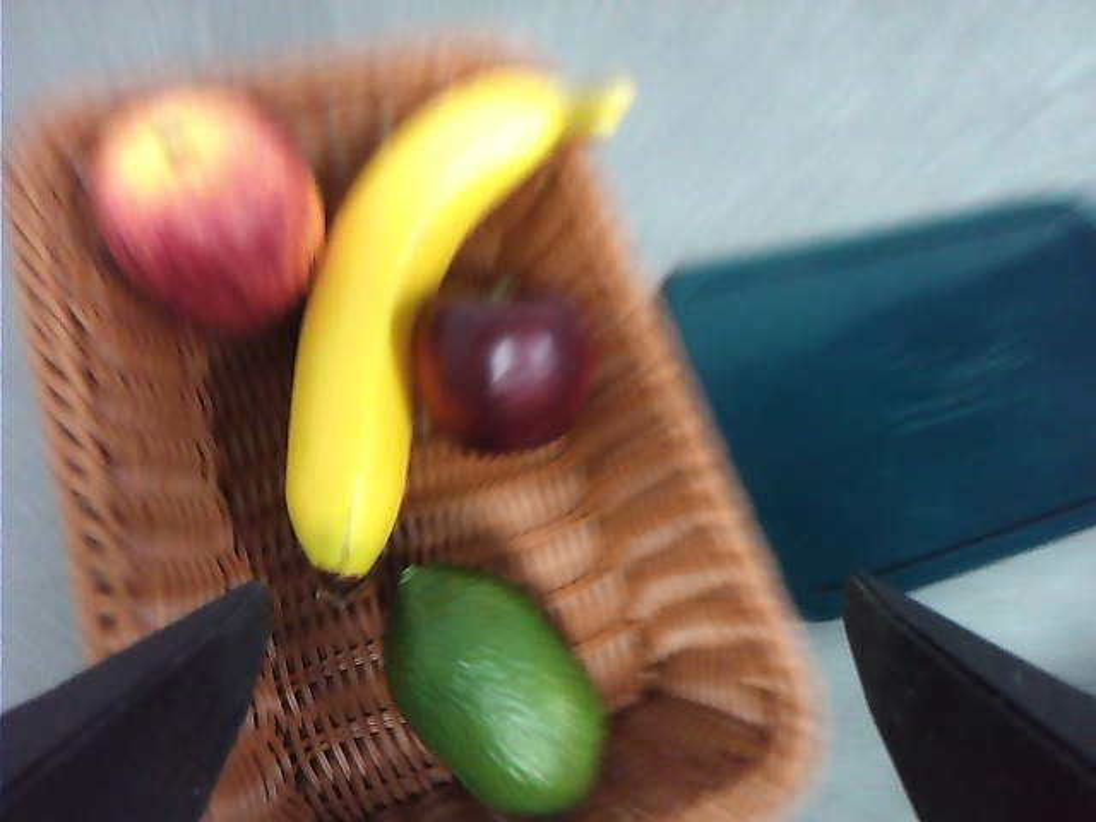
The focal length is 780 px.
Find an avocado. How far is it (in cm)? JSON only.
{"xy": [492, 687], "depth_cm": 23.3}
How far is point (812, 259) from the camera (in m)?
0.374
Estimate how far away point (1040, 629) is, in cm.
33.8
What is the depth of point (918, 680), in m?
0.099
